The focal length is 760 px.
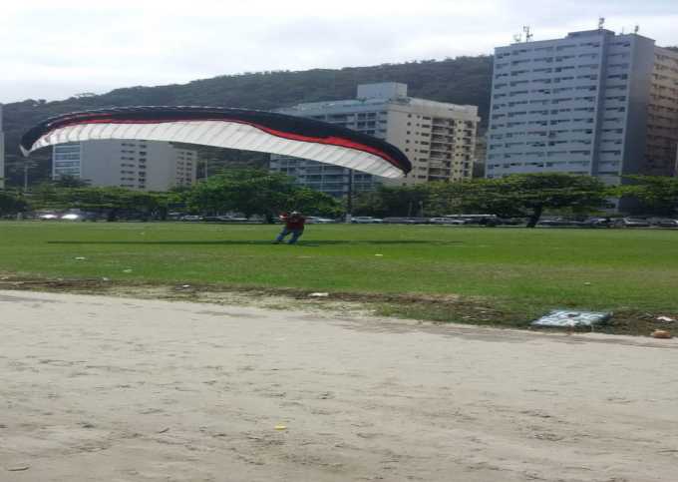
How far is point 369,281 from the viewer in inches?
585

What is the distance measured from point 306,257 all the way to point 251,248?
5.03 metres

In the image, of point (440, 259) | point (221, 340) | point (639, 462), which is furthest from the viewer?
point (440, 259)

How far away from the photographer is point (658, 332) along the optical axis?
9.01 meters

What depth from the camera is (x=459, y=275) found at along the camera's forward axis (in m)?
16.2

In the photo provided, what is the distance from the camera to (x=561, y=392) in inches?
236

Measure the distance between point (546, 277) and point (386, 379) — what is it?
407 inches

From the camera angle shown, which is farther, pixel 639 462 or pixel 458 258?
pixel 458 258

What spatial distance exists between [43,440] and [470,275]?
12.5 meters

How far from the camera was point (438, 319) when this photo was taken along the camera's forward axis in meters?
10.1

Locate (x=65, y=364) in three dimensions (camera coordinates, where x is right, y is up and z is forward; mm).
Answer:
(-2422, -1094, 6758)

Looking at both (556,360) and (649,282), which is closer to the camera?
(556,360)

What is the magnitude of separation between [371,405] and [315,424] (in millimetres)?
604

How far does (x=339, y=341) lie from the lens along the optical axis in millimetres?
8336

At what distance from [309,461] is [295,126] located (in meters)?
26.2

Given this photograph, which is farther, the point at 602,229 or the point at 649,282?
the point at 602,229

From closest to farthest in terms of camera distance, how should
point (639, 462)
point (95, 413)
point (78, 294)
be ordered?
point (639, 462) → point (95, 413) → point (78, 294)

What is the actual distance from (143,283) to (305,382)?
889 cm

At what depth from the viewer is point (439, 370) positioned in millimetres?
6777

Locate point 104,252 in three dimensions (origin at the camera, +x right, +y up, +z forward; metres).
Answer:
(-7.28, -0.37, 23.66)

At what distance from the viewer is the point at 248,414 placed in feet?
17.2

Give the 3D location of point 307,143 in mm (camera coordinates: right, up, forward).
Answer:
(-1246, 3875, 30281)

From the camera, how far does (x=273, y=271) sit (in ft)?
55.0
